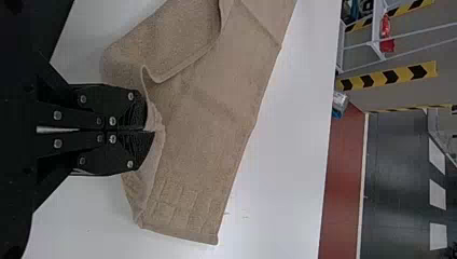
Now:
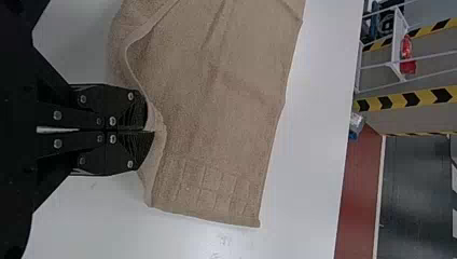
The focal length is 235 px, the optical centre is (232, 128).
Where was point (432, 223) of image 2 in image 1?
[411, 193]
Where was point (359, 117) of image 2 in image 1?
[343, 95]
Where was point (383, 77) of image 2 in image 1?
[364, 56]
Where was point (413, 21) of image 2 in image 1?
[391, 1]
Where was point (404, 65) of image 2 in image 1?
[384, 44]
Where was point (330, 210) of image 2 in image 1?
[317, 173]
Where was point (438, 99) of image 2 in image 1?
[414, 76]
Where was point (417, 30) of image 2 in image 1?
[396, 9]
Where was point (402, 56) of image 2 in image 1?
[382, 35]
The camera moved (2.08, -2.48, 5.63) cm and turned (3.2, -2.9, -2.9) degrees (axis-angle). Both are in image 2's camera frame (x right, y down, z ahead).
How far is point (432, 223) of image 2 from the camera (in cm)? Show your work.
In image 1: (411, 193)
Lens distortion: small
With the camera's turn undone = (411, 193) rotated by (-3.2, 2.9, 2.9) degrees = (430, 220)
Shift in y = 220 - 223 = -3 px, too small to triangulate
Depth by eye ~ 381.2 cm
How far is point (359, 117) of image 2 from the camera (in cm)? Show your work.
In image 1: (343, 95)
Lens distortion: small
With the camera's turn undone = (343, 95) rotated by (-3.2, 2.9, 2.9) degrees = (358, 114)
Shift in y = 114 - 117 = -3 px, too small to triangulate
Depth by eye ~ 208.0 cm
